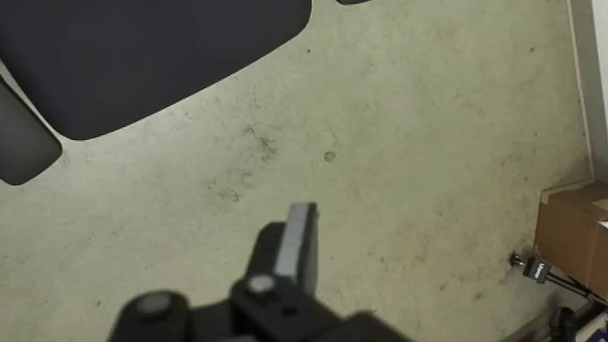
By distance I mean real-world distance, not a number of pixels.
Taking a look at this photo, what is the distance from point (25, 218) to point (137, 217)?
263mm

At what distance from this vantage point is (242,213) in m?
1.808

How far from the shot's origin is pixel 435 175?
211.2 centimetres

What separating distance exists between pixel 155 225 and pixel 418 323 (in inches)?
47.91

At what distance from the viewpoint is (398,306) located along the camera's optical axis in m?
2.308

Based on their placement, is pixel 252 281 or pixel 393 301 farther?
pixel 393 301

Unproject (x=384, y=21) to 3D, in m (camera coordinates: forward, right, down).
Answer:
(1.754, 0.241, -0.449)

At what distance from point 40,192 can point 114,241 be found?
0.762 ft

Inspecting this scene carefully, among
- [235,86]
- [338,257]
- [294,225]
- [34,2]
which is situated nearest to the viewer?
[294,225]

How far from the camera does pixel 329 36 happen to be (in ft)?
5.581

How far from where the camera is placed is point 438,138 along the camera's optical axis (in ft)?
6.710

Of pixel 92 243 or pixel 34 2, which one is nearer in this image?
pixel 34 2

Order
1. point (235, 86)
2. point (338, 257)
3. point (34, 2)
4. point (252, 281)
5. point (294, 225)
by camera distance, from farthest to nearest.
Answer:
point (338, 257)
point (235, 86)
point (34, 2)
point (294, 225)
point (252, 281)

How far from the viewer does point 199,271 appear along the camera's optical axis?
181.9cm

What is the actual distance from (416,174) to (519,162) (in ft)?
1.664

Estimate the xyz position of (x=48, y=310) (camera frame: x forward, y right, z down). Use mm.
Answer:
(1662, -670, 371)

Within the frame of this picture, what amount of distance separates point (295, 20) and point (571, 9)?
1.381m

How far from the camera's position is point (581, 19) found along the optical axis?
79.47 inches

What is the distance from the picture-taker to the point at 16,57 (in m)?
0.947

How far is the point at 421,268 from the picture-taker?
7.481ft

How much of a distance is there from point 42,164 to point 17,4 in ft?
0.805

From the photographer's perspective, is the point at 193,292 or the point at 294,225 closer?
the point at 294,225

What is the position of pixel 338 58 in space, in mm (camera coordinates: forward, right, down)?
(1741, 104, -332)
